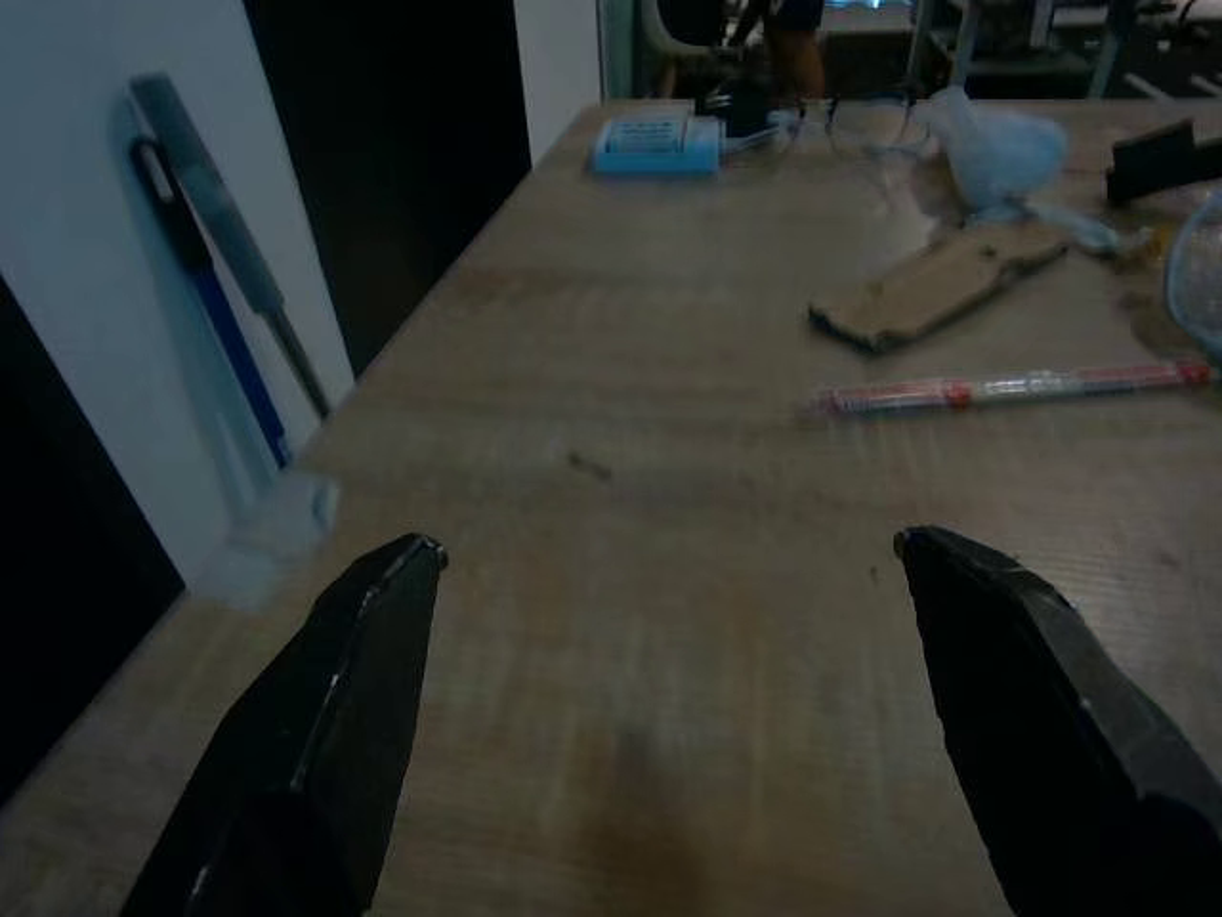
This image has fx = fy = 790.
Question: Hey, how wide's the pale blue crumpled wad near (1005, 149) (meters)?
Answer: ~0.06 m

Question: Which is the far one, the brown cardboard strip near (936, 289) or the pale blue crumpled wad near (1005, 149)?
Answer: the pale blue crumpled wad

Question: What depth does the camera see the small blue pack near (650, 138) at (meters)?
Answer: ~0.52 m

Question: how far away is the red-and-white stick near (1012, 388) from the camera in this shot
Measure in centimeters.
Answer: ~29 cm

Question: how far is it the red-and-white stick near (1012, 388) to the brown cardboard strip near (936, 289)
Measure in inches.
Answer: ~3 in

